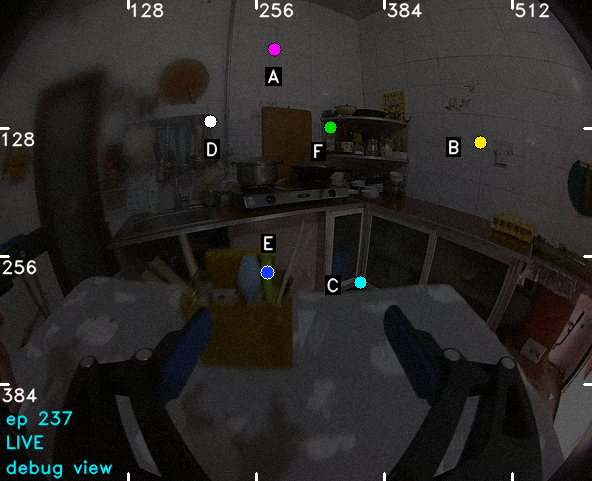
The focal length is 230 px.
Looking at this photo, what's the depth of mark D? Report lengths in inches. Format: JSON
{"result_in": 53.2}
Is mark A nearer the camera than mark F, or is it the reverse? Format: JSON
{"result": "mark A"}
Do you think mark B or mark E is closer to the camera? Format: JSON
{"result": "mark E"}
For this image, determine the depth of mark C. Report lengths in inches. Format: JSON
{"result_in": 66.7}
